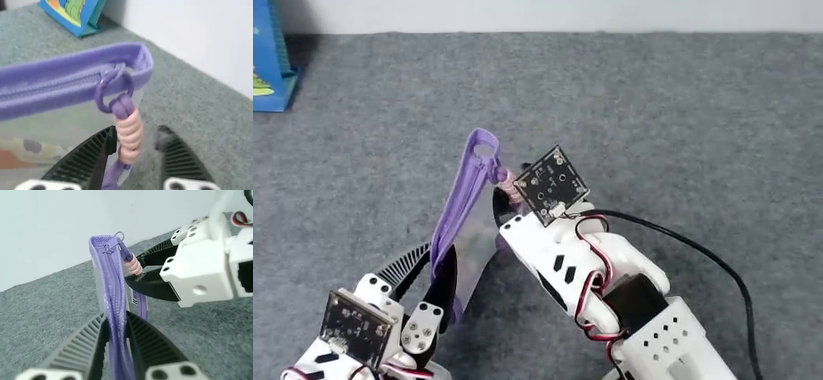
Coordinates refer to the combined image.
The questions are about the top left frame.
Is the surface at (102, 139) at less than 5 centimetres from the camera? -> No
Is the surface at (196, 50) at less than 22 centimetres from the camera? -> No
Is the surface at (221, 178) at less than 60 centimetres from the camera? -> Yes
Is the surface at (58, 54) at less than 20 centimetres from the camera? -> No
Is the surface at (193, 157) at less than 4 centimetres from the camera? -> No
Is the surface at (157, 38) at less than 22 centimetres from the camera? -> No
